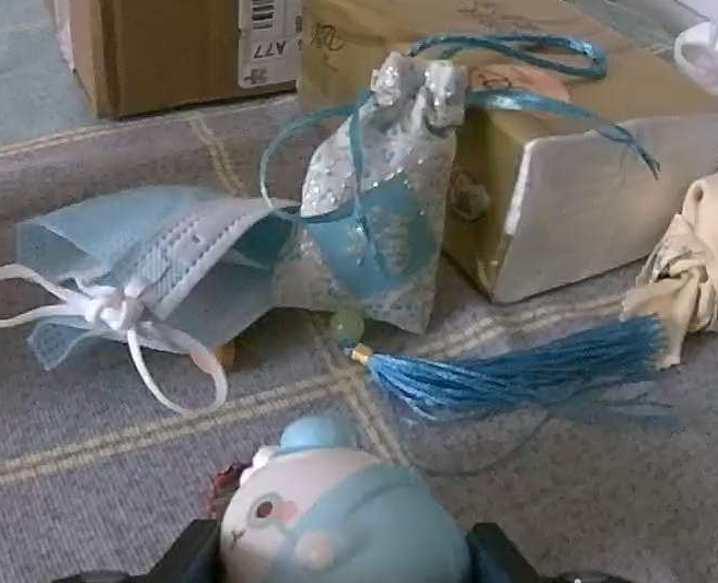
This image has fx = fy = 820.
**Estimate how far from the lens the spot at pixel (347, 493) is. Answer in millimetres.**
129 mm.

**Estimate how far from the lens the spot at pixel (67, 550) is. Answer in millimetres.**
171 mm.

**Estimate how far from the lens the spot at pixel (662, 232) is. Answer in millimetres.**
269 mm.

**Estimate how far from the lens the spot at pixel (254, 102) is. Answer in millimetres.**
333 mm.

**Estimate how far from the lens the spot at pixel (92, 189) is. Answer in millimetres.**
275 mm.

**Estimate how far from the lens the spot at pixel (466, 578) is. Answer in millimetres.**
127 mm.

